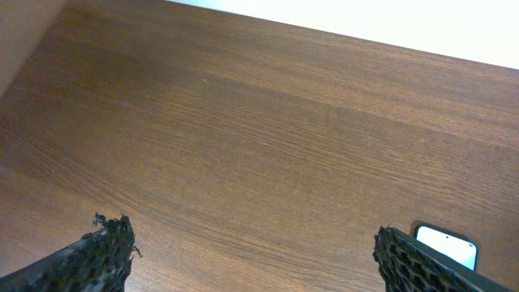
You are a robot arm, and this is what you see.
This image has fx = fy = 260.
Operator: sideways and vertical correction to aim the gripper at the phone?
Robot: Move 26.0 cm to the right and 20.5 cm down.
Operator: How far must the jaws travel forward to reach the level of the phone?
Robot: That'd be 19.2 cm.
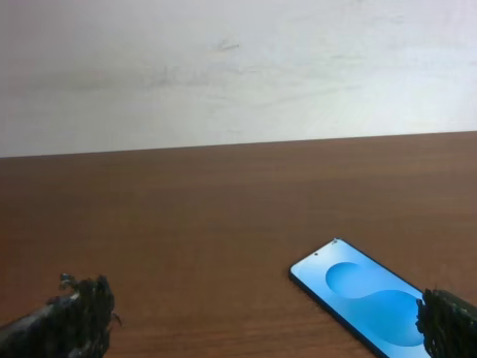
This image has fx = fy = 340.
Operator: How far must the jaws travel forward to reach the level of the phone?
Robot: That'd be 16.0 cm.
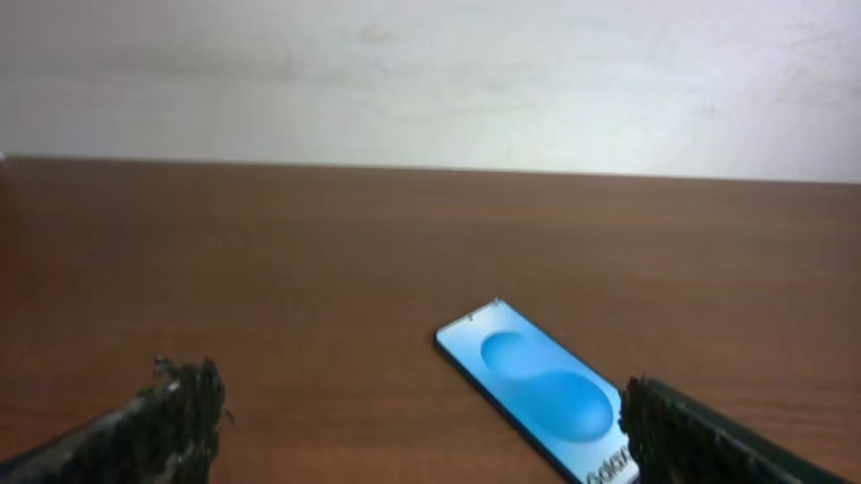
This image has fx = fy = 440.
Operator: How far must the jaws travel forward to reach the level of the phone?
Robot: That'd be 14.4 cm.
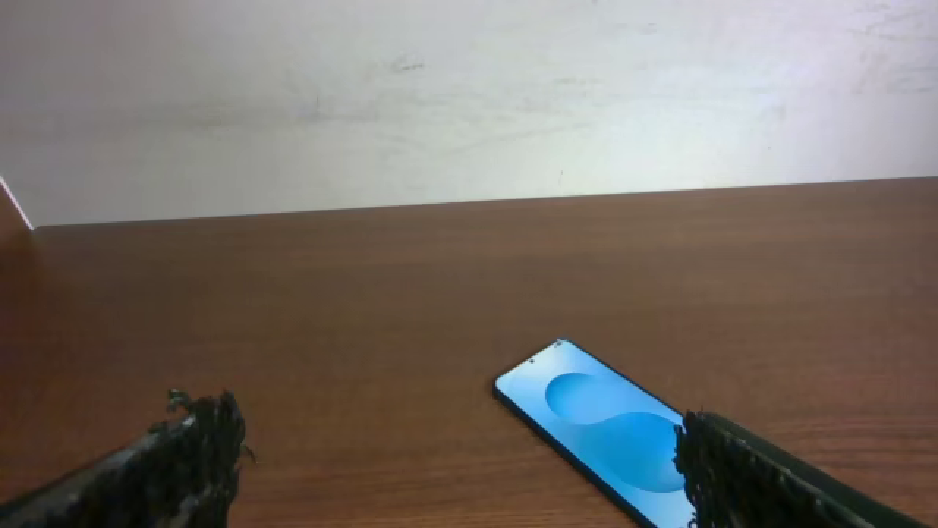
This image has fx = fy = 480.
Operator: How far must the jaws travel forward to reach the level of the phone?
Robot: That'd be 16.1 cm.
